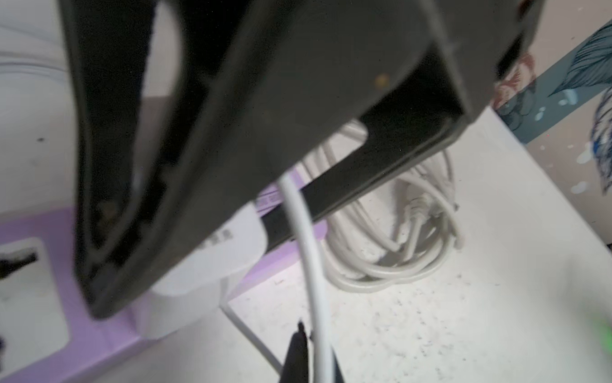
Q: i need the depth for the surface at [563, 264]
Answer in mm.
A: 378 mm.
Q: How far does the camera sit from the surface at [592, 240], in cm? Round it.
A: 49 cm.
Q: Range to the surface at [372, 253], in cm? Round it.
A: 21 cm.
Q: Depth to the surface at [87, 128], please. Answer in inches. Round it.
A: 2 in.
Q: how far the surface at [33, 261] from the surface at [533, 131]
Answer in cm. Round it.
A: 75 cm.
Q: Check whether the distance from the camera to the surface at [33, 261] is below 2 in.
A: No.
